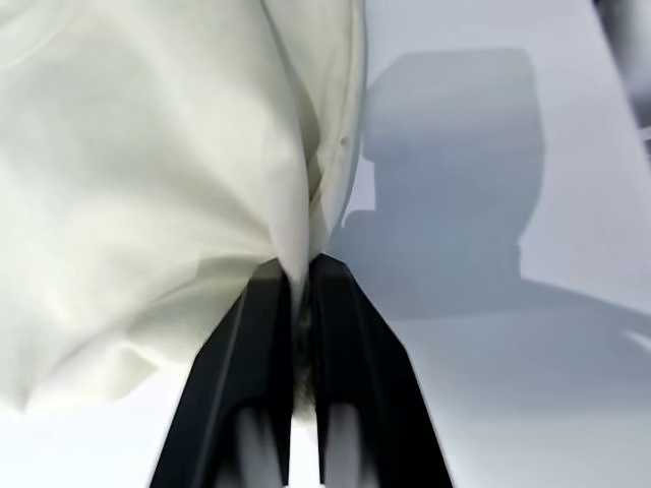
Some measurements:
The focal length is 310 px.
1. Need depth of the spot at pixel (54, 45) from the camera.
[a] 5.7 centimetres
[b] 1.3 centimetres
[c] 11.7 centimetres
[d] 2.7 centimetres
c
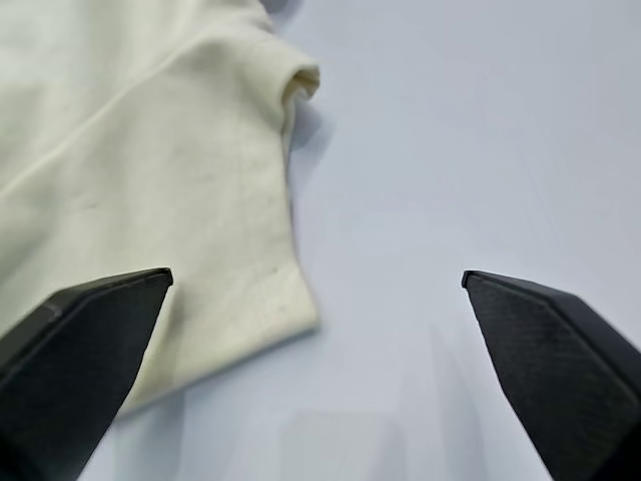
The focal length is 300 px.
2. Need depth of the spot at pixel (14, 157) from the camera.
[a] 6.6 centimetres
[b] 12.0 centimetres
b
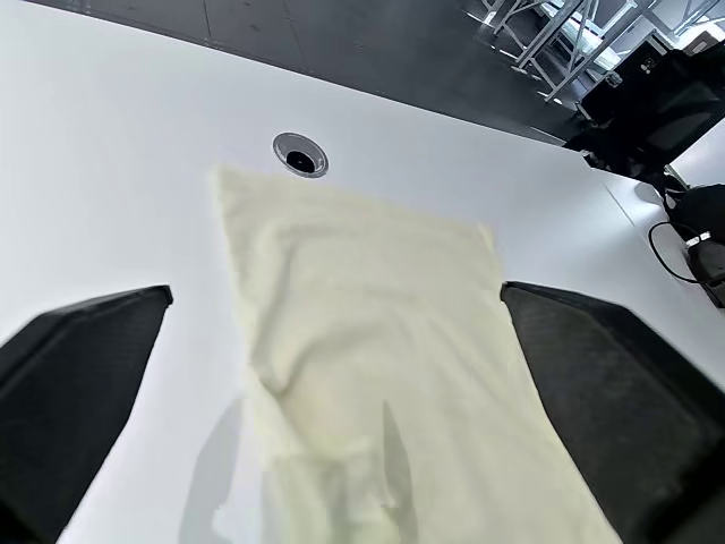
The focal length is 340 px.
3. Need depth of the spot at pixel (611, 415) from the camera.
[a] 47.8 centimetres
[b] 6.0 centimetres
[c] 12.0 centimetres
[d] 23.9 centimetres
b
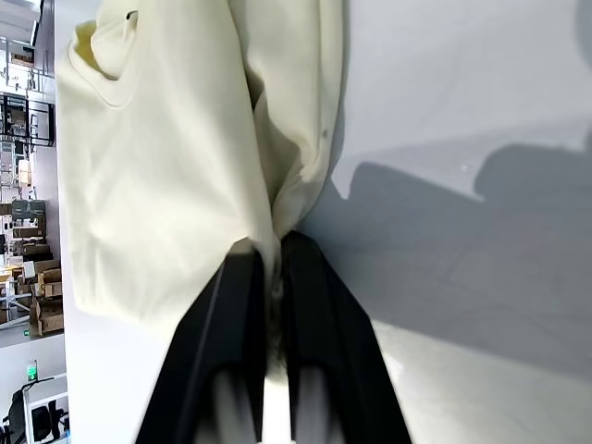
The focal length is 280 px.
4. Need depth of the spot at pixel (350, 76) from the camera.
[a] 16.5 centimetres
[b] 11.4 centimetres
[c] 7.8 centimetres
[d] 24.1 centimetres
c
